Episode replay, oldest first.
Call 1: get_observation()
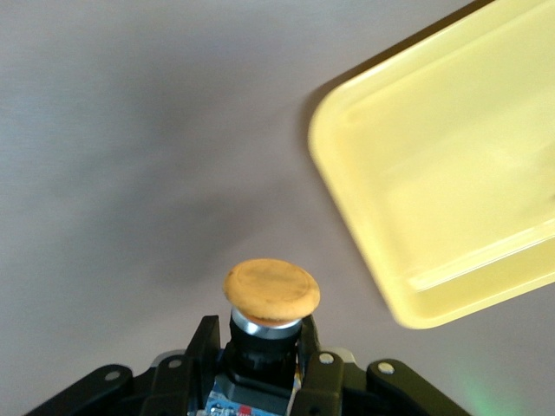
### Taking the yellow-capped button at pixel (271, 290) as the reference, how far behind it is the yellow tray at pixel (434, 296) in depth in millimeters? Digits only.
209

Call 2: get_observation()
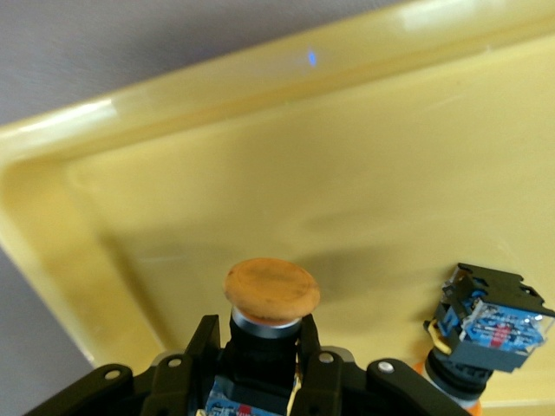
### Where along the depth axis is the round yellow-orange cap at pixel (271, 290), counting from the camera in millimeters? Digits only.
131

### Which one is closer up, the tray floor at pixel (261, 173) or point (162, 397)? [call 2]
point (162, 397)

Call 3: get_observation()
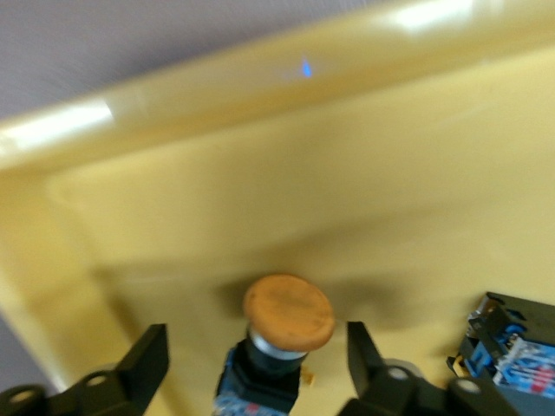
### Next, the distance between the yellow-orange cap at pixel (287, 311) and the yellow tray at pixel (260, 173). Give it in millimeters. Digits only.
58

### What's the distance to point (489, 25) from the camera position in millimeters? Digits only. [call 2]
110

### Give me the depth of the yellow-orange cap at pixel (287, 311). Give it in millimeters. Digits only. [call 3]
138

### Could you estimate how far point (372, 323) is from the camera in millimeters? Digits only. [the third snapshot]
163

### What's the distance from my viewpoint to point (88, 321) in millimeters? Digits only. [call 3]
172

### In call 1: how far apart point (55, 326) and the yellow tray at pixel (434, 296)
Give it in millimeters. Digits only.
379

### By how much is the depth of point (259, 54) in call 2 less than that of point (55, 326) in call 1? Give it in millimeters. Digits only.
215

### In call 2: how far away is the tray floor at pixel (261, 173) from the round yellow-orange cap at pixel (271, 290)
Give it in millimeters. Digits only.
55

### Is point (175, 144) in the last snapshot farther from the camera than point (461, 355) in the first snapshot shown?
no

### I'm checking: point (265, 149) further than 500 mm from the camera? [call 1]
no

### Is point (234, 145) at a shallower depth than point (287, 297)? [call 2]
no

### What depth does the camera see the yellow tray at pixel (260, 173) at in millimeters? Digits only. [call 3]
137

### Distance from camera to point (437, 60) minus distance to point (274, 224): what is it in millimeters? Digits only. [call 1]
-59

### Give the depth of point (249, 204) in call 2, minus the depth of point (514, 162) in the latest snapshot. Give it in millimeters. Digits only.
42

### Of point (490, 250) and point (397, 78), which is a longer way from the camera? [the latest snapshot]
point (490, 250)

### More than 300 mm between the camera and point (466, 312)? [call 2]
no

